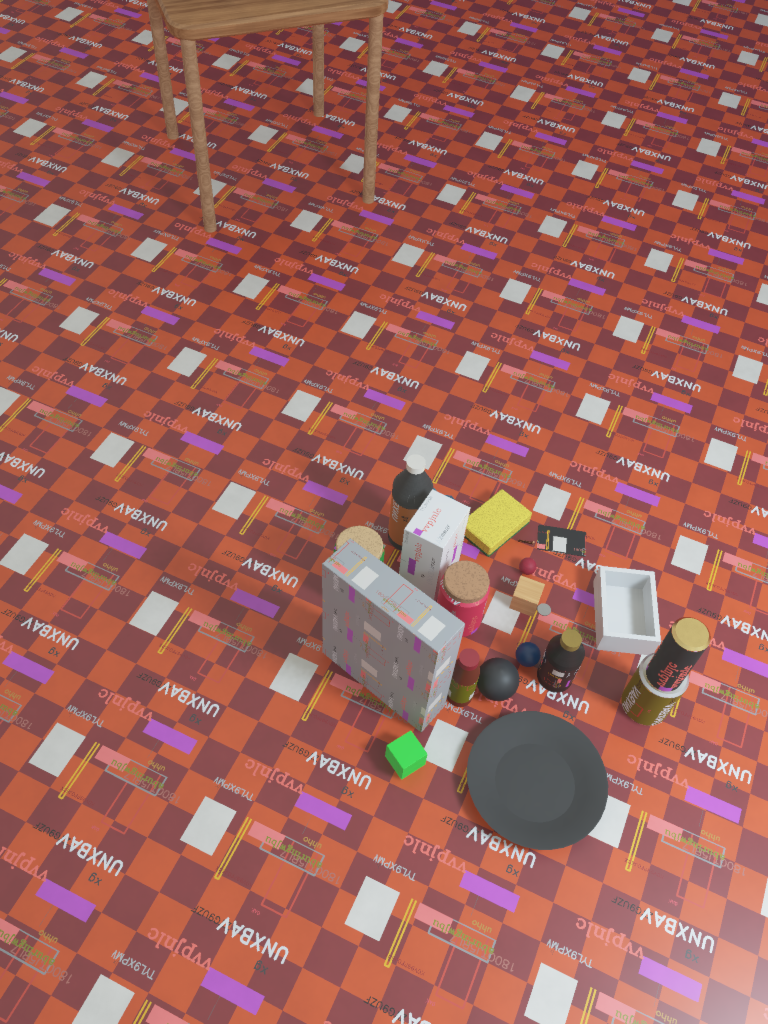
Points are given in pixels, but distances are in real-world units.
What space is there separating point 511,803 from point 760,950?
376 mm

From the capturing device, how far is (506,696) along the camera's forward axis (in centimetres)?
139.7

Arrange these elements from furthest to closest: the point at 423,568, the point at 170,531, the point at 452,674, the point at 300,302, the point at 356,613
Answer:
the point at 300,302 > the point at 170,531 > the point at 423,568 > the point at 452,674 > the point at 356,613

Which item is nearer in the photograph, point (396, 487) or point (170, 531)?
point (396, 487)

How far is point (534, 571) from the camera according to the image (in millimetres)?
1562

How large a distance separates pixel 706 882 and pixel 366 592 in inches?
24.89

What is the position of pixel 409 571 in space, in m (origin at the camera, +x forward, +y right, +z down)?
(1.489, 0.041, 0.097)

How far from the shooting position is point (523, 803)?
1337 millimetres

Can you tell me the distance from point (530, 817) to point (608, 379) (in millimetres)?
923

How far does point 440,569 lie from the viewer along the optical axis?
1.446 metres

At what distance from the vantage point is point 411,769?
1343 mm

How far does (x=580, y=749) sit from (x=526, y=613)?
24.6 centimetres

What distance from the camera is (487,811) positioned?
1313mm

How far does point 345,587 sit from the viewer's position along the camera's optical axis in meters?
1.253

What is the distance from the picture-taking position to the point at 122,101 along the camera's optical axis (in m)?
2.364

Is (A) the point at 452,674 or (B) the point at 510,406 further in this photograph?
(B) the point at 510,406

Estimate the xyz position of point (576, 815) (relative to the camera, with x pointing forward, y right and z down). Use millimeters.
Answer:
(1325, 278, 438)
